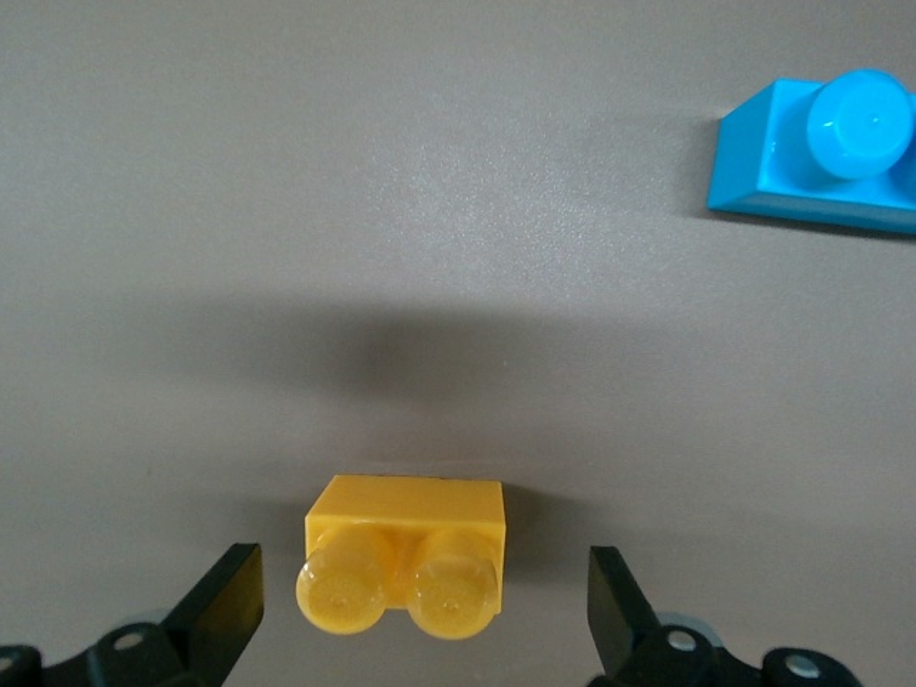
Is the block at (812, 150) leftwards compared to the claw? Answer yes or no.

No.

